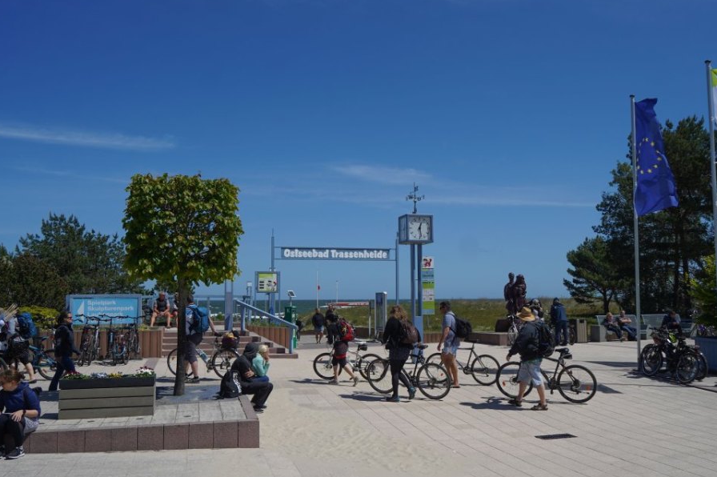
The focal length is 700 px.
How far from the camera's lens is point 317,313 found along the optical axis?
2968 centimetres

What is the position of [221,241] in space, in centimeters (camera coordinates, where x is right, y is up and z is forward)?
(-212, -5, 1091)

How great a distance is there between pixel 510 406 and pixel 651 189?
7.57 m

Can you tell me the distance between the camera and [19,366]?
50.2 feet

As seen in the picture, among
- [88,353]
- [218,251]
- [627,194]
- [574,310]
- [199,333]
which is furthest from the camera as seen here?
[574,310]

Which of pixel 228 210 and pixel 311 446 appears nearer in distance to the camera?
pixel 311 446

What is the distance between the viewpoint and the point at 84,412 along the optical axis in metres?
8.90

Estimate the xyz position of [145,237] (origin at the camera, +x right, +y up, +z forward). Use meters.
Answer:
(-3.18, 0.01, 10.56)

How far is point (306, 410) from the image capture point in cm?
1137

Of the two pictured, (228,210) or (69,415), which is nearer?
(69,415)

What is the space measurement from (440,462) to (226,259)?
487 centimetres

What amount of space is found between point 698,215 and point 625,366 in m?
24.3

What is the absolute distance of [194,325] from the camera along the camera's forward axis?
14.3m

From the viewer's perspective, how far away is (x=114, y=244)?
43.0 meters

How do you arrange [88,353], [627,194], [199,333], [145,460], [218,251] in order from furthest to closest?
[627,194] → [88,353] → [199,333] → [218,251] → [145,460]

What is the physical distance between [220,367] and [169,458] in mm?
7722

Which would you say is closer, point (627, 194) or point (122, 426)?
point (122, 426)

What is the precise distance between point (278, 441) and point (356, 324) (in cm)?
3115

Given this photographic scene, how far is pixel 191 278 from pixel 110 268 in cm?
3321

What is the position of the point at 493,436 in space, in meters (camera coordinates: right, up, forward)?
(1.82, -2.68, 9.35)

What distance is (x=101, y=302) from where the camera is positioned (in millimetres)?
18845

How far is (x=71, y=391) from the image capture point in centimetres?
891

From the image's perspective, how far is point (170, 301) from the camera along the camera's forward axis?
23.9 metres
